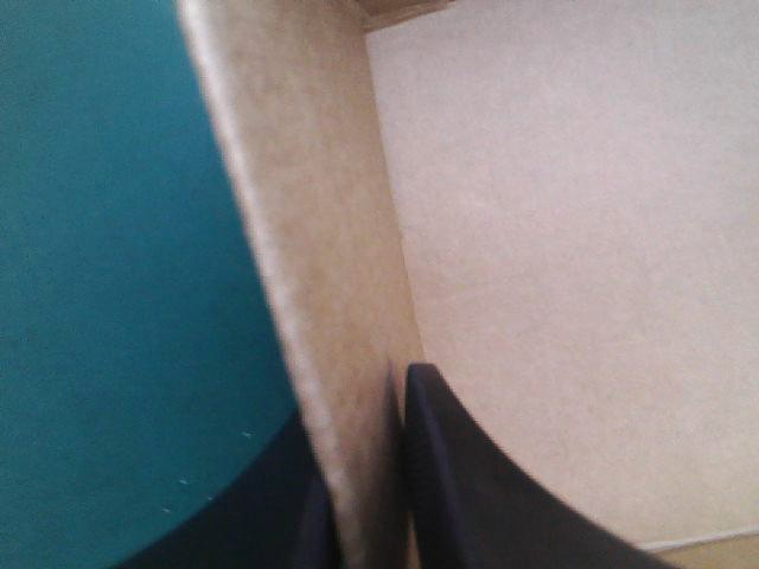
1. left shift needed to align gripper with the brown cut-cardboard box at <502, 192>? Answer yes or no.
No
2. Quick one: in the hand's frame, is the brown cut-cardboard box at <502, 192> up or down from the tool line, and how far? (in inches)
Up: 1.1 inches
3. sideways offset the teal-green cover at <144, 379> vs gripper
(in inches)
Left: 3.2 inches
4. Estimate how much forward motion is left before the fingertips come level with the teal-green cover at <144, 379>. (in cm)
7.4 centimetres
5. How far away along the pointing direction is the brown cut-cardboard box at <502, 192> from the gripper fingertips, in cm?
6.7 centimetres
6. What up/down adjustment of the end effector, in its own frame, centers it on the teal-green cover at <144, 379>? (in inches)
Down: 1.6 inches
